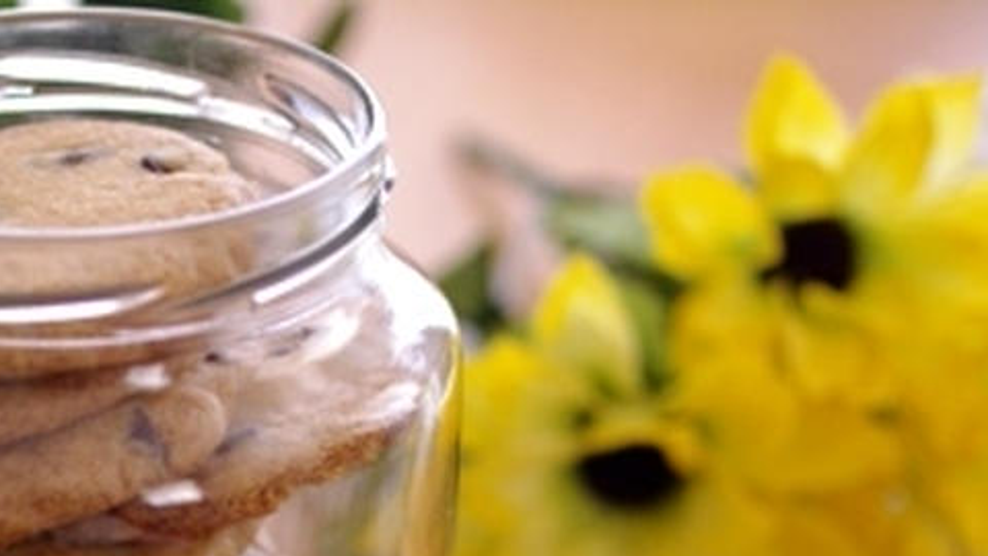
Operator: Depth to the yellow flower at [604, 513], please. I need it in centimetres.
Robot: 57.5 centimeters
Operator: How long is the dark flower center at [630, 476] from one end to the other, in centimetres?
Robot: 1.8 centimeters
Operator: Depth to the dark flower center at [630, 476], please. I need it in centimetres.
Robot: 57.8 centimeters
